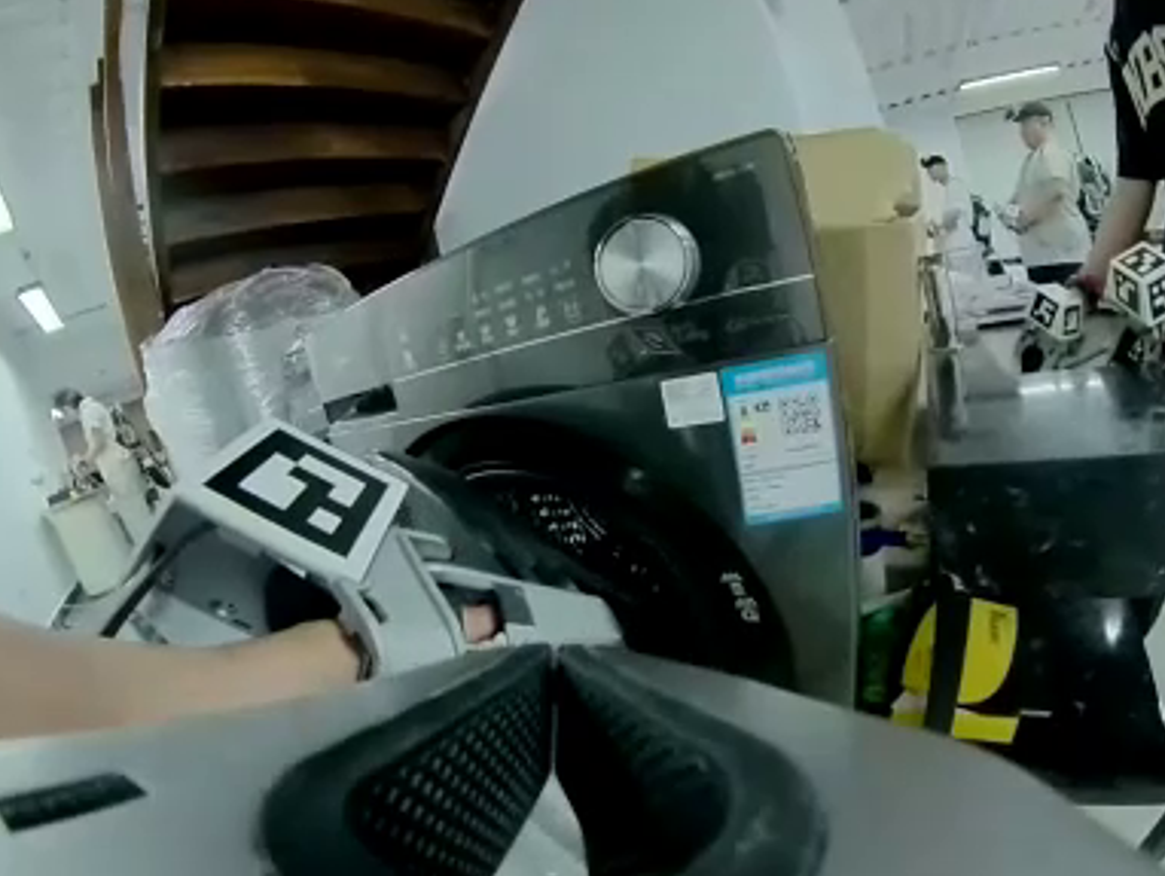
will need to grip the knob, how wide is it
Use inches. Tell me briefly. Answer: 2.5 inches, roughly.
depth of the knob
Use inches. Tell me briefly. Answer: About 11.0 inches.
Say the depth of the washer. Use inches. Tell me briefly. Answer: That's 12.6 inches.
